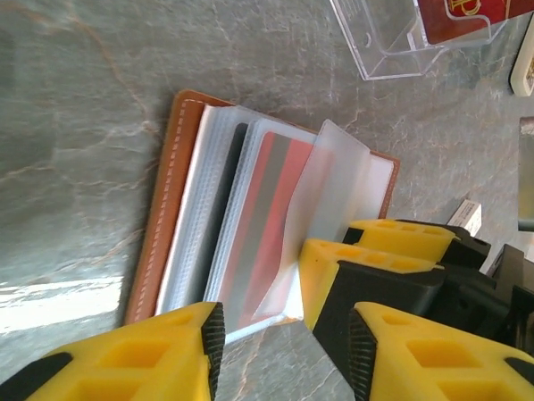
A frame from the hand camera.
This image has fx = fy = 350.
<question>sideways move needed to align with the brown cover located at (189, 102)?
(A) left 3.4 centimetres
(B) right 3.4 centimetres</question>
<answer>A</answer>
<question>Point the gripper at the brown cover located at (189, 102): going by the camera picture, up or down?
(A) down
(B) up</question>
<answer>B</answer>
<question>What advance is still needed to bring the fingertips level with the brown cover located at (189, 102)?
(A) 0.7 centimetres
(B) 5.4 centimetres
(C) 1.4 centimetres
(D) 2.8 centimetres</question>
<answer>B</answer>
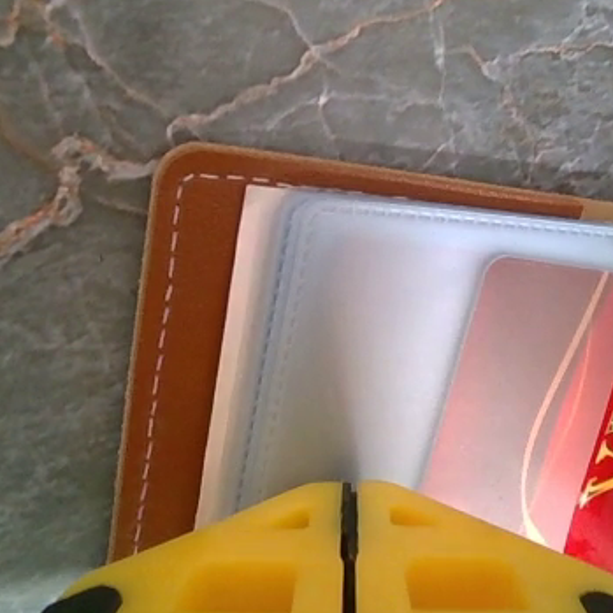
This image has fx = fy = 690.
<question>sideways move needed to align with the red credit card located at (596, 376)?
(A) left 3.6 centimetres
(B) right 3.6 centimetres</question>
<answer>B</answer>
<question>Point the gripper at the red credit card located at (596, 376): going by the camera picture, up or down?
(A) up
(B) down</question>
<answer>A</answer>
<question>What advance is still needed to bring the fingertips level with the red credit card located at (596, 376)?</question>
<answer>1.5 centimetres</answer>
